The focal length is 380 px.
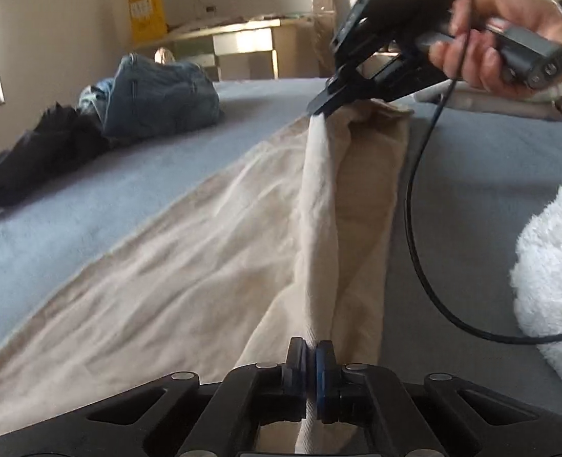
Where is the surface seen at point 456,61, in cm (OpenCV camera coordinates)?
(13.2, -13.2, 25.6)

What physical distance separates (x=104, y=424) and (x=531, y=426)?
8.7 cm

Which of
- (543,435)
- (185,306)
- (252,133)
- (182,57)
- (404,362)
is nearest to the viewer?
(543,435)

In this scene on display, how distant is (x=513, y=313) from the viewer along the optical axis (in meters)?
0.22

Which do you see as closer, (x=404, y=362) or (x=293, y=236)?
(x=404, y=362)

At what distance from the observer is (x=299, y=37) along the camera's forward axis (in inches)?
64.44

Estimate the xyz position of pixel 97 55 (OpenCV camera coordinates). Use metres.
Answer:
(-0.894, -0.841, 1.571)

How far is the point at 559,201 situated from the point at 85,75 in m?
1.87

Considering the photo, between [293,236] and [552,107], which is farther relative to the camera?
[552,107]

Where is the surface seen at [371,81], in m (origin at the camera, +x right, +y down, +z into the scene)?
(0.081, -0.137, 0.331)

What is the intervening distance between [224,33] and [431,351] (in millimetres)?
1631

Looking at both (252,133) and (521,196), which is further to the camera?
(252,133)

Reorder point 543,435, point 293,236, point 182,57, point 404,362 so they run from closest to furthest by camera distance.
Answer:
point 543,435 < point 404,362 < point 293,236 < point 182,57

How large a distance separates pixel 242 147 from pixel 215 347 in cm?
36.6

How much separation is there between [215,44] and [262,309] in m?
1.60

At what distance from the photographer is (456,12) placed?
243 mm

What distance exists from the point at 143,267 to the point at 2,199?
1.298 feet

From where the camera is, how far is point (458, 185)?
14.88 inches

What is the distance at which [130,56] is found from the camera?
662 millimetres

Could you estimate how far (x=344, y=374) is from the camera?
0.10 meters

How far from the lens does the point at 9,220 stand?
0.45 metres

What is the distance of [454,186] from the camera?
0.38m

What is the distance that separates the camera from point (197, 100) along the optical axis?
2.161 ft
